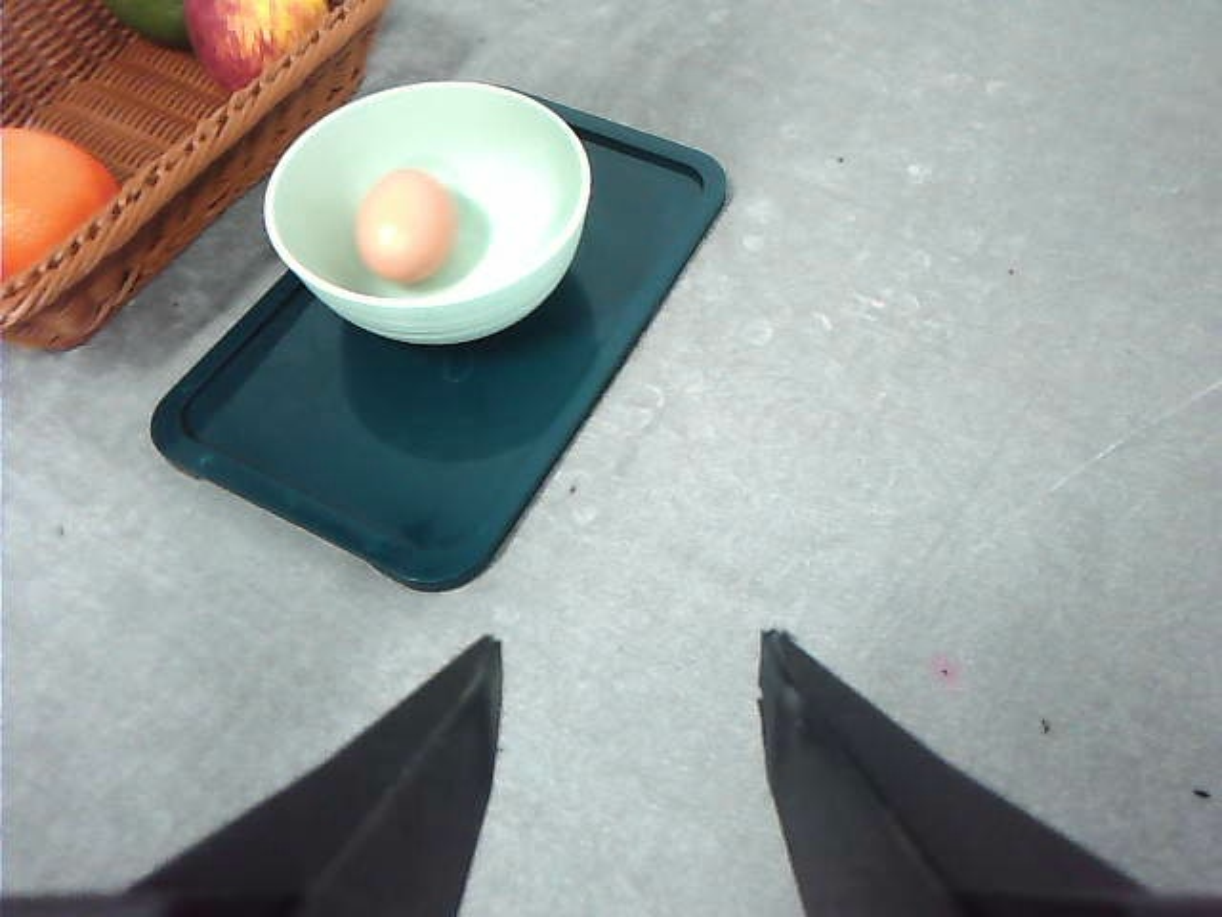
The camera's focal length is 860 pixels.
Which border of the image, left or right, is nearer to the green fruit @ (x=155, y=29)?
left
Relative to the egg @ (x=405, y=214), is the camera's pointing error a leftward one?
no
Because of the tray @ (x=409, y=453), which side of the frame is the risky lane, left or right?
left
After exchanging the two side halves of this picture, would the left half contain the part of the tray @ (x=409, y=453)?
no
